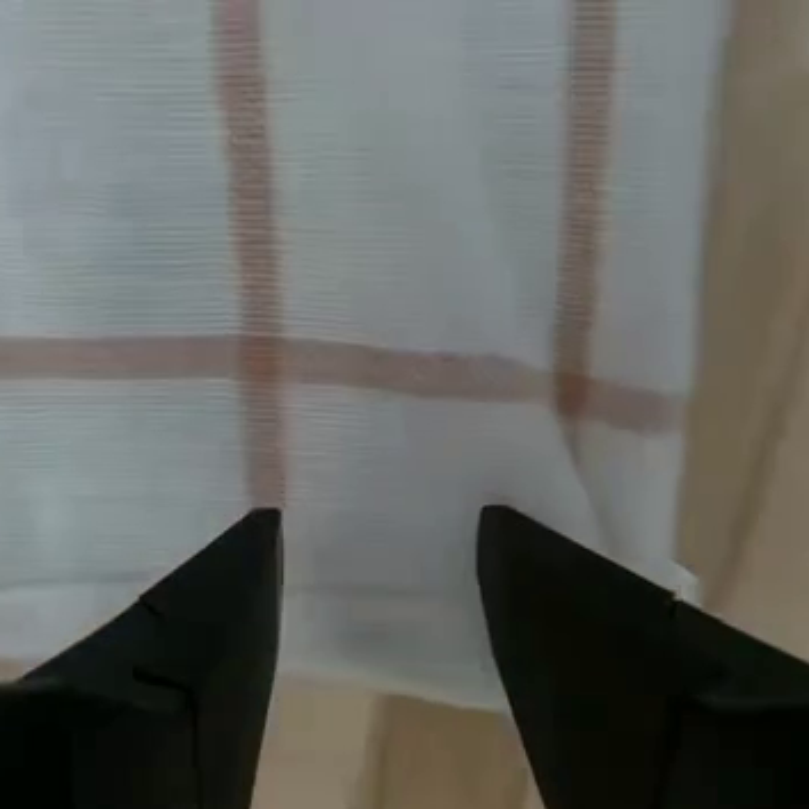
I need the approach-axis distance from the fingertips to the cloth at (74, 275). ~2.4 cm
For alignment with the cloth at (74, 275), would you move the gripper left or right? left
